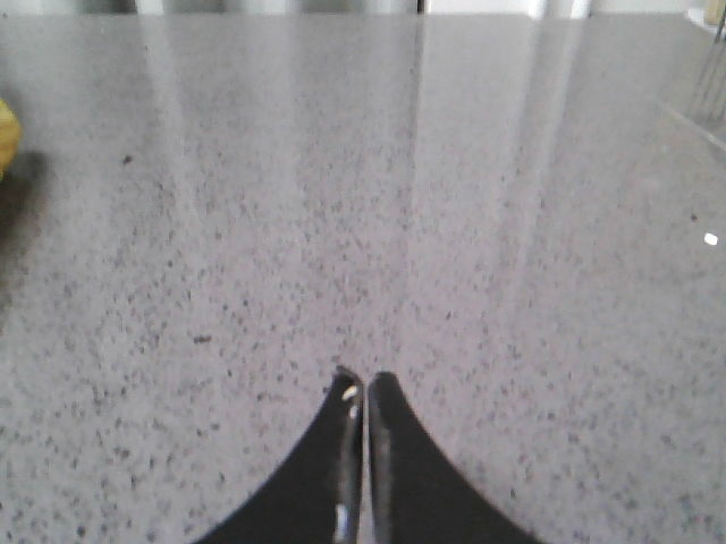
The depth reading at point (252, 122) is 35.9 centimetres.
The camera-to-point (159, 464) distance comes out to 15.6 centimetres.
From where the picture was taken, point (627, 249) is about 25.0 centimetres away.
